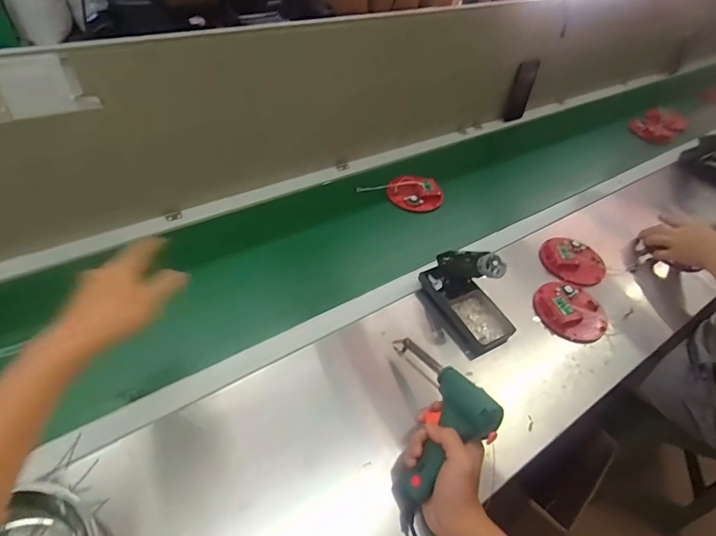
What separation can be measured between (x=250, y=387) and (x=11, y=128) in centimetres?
71.1

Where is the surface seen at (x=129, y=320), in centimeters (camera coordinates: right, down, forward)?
(-22.7, 5.2, 41.2)

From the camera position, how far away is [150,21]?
204.6 centimetres

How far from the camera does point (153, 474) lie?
625 millimetres

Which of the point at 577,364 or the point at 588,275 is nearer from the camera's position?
the point at 577,364

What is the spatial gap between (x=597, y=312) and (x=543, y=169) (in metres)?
0.549

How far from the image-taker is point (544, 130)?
3.489 ft

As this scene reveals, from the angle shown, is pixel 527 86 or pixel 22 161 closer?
pixel 22 161

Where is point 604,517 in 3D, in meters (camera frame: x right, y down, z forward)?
(0.673, 0.682, 1.133)

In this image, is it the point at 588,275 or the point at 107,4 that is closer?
the point at 588,275

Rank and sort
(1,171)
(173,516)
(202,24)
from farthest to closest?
1. (202,24)
2. (1,171)
3. (173,516)

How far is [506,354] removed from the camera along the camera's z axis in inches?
25.30

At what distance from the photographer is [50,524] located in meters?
0.437

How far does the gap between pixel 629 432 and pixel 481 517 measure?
823mm

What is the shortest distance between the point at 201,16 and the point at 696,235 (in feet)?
7.748

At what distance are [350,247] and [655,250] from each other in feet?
2.088

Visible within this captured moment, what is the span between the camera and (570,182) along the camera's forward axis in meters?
1.128

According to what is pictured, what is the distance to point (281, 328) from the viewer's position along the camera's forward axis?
3.526ft

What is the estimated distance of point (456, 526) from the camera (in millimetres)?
445

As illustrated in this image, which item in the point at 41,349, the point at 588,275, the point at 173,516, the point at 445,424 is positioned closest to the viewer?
the point at 41,349

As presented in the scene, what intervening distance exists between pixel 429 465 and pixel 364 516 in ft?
0.750

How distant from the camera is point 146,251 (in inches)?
18.42

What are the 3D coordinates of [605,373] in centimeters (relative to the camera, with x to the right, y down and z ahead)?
(38.8, 16.5, 65.2)
